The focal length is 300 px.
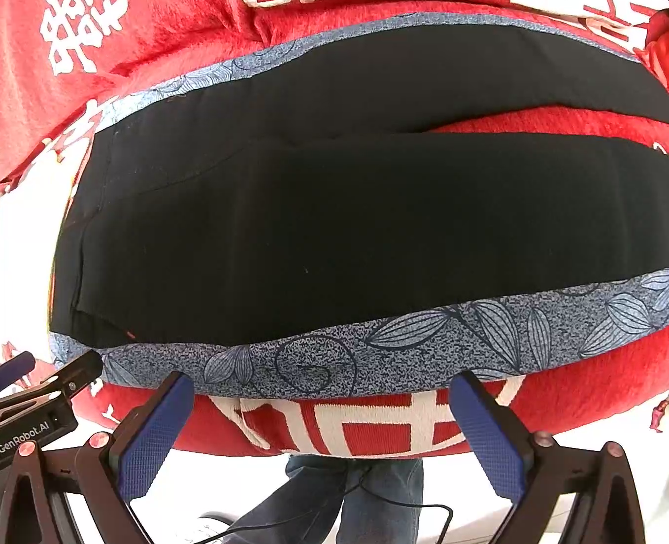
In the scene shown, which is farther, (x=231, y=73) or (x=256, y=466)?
(x=256, y=466)

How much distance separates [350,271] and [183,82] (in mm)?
321

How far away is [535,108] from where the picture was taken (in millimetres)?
198

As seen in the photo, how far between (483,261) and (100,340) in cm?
28.8

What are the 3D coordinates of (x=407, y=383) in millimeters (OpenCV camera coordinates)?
(44, 66, 170)

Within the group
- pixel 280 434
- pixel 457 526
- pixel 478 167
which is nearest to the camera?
pixel 478 167

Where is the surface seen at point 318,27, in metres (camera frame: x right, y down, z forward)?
(-0.016, -0.313, 0.294)

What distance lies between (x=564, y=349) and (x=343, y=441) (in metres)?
0.172

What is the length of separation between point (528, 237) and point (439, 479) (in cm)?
64.2

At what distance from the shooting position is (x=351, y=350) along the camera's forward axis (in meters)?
0.173

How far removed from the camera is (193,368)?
18.1 centimetres

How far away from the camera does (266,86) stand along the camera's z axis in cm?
25.2

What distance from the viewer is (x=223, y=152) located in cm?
24.3

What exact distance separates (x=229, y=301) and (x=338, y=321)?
7.0 cm

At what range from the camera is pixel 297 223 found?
0.182m

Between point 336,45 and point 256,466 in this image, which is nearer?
point 336,45

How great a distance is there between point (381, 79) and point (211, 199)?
17.3 centimetres

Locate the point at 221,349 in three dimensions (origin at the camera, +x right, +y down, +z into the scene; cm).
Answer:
(-7.2, 4.9, 18.1)

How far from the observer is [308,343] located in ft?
0.571

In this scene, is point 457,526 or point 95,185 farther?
point 457,526

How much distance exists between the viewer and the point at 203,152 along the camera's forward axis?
0.247 metres

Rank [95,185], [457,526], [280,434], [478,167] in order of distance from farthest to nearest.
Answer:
[457,526] > [95,185] > [280,434] > [478,167]

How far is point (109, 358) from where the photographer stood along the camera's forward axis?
18.7 cm
